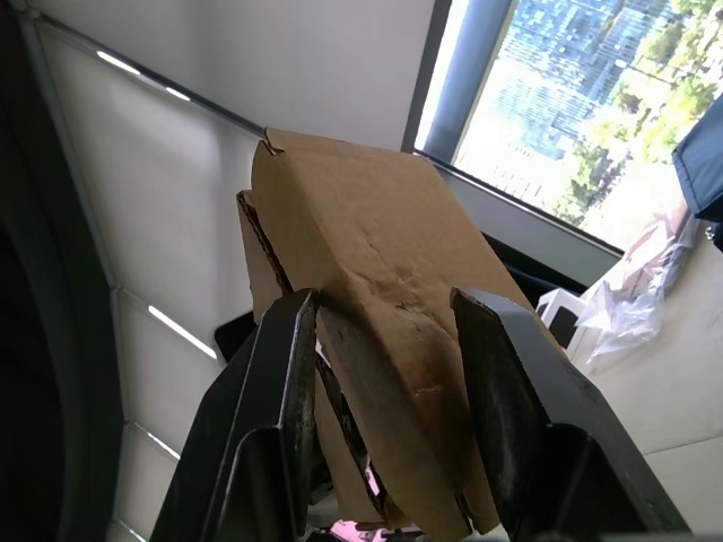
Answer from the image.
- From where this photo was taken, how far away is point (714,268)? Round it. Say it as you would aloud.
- forty-three centimetres
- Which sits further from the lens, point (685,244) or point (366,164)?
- point (685,244)
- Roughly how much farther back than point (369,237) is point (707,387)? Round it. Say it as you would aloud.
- twenty-three centimetres
